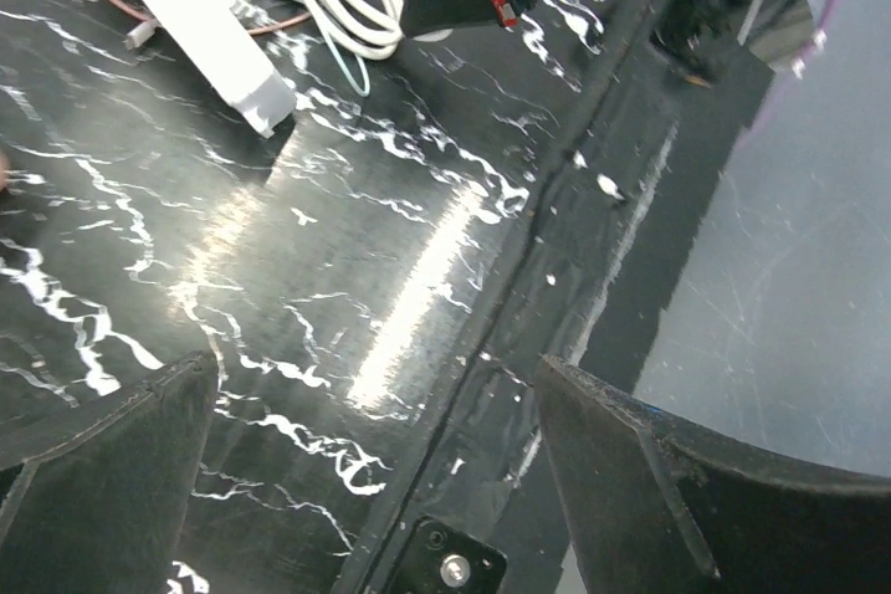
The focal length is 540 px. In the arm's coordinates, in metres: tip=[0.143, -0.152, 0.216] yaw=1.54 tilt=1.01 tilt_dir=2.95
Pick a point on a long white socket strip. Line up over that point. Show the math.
Long white socket strip: pixel (272, 97)
Going straight down, the gripper lands at: (299, 362)
Error right in the image ~ -0.023 m
Error up in the image ~ 0.158 m
Image right, in the arm's axes = (cos(yaw), sin(yaw)) = (cos(1.54), sin(1.54)) = (0.031, 1.000)
Image up, in the arm's axes = (-sin(yaw), cos(yaw)) = (-1.000, 0.031)
Move = error right * image right + error up * image up = -0.023 * (0.031, 1.000) + 0.158 * (-1.000, 0.031) = (-0.159, -0.018) m
New position = tip + move = (0.143, -0.152) + (-0.159, -0.018) = (-0.016, -0.170) m
Length of the move = sqrt((-0.159)**2 + (-0.018)**2) = 0.160 m
Already lined up (within 0.02 m)? 0.160 >= 0.02, so no
